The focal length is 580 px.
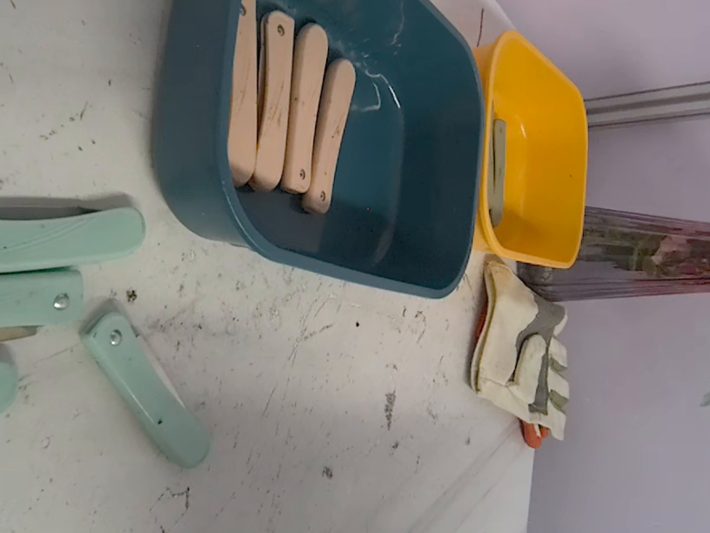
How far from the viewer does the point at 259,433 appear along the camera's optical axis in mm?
351

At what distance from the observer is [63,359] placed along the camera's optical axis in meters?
0.24

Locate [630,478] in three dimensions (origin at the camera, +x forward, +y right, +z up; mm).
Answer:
(770, 322, -239)

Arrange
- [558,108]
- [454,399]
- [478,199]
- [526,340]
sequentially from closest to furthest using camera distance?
1. [478,199]
2. [454,399]
3. [558,108]
4. [526,340]

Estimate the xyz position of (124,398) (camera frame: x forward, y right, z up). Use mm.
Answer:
(267, -111, -59)

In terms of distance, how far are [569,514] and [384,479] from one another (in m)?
0.43

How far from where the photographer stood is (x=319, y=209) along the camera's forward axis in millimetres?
374

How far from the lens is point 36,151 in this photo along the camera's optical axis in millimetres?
232

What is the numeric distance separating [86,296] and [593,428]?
27.85 inches

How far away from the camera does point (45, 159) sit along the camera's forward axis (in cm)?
23.4

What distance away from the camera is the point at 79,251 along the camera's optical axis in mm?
241

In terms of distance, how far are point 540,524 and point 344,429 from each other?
502 millimetres

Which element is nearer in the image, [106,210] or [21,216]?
[21,216]

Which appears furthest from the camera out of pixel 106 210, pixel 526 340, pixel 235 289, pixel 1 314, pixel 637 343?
pixel 637 343

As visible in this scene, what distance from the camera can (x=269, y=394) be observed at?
0.36 metres

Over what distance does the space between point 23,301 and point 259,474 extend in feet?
0.60

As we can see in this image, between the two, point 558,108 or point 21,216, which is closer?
point 21,216

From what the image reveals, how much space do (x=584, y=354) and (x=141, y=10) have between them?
2.321 ft

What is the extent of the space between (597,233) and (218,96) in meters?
0.52

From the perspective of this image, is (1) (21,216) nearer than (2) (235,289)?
Yes

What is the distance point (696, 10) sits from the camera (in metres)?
0.64

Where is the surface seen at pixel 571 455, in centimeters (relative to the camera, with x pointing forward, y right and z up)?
(80.5, 26.7, -22.7)

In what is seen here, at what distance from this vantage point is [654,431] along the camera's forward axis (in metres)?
0.76
